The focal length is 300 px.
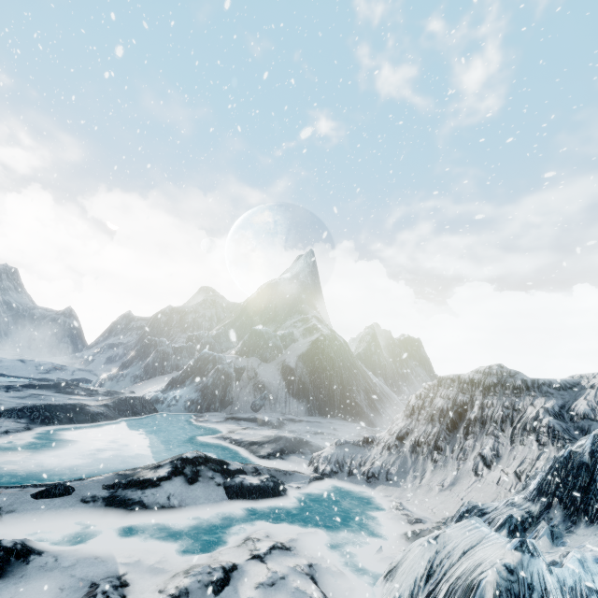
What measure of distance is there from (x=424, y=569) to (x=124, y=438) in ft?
52.8

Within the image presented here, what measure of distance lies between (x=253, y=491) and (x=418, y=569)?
5306 millimetres

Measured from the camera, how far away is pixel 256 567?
548 cm

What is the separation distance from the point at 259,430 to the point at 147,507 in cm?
1221

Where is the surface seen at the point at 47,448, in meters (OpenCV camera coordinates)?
(-10.45, 6.18, 12.41)

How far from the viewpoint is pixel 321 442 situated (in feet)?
62.2

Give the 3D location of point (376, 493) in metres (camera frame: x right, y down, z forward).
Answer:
(2.79, 7.06, 10.83)

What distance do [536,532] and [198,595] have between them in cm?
679

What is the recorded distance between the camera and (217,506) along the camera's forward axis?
27.1 ft

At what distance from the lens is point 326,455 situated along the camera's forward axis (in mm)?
13047

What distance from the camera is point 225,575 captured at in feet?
16.6

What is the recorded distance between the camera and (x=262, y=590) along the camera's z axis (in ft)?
16.1

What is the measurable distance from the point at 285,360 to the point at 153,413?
659 inches

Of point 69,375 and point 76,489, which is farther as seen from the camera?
point 69,375

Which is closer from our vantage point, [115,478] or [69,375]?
[115,478]

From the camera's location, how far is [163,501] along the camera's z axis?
7.84 m

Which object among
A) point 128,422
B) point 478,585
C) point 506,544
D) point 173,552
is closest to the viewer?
point 478,585

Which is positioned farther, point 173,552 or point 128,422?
point 128,422

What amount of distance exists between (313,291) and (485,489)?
55128mm

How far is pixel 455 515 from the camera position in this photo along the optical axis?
7.82 metres

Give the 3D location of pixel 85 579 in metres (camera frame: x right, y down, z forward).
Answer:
(-3.43, 4.52, 4.81)

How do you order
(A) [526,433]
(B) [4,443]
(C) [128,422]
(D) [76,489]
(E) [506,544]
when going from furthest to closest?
(C) [128,422]
(B) [4,443]
(A) [526,433]
(D) [76,489]
(E) [506,544]

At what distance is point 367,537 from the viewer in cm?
775
